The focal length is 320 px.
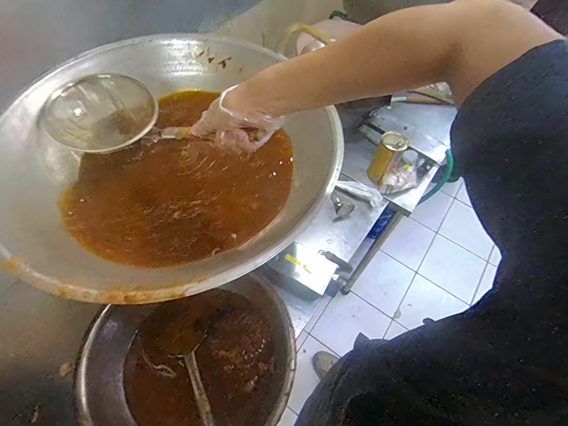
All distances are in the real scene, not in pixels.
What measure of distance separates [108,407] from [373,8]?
1.297 metres

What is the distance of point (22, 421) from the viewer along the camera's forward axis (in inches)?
23.92

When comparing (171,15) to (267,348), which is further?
(171,15)

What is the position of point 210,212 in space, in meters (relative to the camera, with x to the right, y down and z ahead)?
(-0.143, -0.001, 0.623)

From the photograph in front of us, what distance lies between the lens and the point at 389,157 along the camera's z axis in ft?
2.767

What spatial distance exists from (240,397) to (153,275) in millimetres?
308

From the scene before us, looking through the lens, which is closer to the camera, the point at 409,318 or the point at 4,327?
the point at 4,327

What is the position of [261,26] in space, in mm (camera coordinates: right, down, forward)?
(-108, -904, 1548)

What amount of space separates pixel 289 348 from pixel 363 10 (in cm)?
111.5

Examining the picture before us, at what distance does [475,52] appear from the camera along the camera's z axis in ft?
1.107

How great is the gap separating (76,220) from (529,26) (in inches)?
27.18

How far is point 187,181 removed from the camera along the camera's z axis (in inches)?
25.31

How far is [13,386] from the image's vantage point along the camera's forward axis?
62.9 cm

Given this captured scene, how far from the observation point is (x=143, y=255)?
57.6cm

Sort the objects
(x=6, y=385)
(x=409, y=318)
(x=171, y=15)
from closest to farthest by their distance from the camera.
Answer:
(x=6, y=385) → (x=171, y=15) → (x=409, y=318)

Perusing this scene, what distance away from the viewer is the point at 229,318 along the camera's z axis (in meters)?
0.702

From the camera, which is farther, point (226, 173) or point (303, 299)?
point (303, 299)

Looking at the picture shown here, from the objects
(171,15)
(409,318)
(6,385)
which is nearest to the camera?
(6,385)

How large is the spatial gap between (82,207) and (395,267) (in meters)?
1.490

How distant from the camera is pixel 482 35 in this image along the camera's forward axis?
326mm

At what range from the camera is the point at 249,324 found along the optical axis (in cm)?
69.7

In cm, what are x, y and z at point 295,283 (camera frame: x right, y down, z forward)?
(2.7, 15.8, 71.8)

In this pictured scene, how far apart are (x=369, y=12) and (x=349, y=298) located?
1.212m
